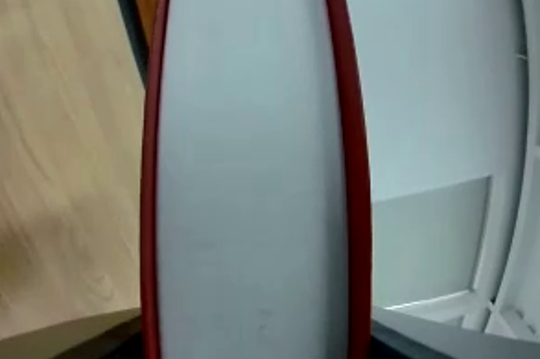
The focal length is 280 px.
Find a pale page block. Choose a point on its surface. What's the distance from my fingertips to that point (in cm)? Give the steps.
Where the fingertips would meet: pixel (270, 298), depth: about 11.0 cm
Pale page block: pixel (249, 245), depth: about 7.9 cm
Forward = object depth - fingertip depth = 7.9 - 11.0 = -3.1 cm
Right of the fingertips: about -0.8 cm
Down from the fingertips: about -3.2 cm
Straight-line distance = sqrt(forward^2 + right^2 + down^2) = sqrt((-3.1)^2 + (-0.8)^2 + (-3.2)^2) = 4.5 cm
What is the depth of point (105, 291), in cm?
30.7
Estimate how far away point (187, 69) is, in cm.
8.1
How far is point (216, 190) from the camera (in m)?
0.08
